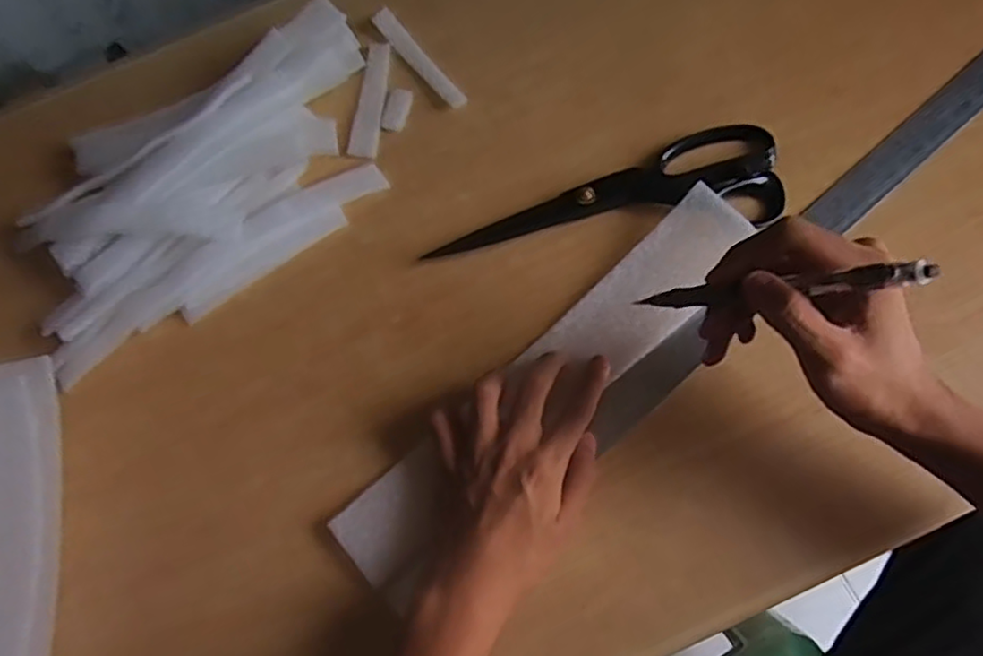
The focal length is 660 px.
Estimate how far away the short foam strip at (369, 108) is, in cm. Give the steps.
Edges: (380, 42), (360, 158)
Real size ~ 8.9 cm
Apparent size = sqrt((380 - 360)**2 + (158 - 42)**2) = 118 px
Distance from the camera = focal length * real size / apparent size = 660 * 8.9 / 118 = 49.8 cm
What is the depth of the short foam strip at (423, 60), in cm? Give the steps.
Edges: (376, 12), (460, 108)
Real size ~ 9.7 cm
Apparent size = sqrt((460 - 376)**2 + (108 - 12)**2) = 128 px
Distance from the camera = focal length * real size / apparent size = 660 * 9.7 / 128 = 50.0 cm
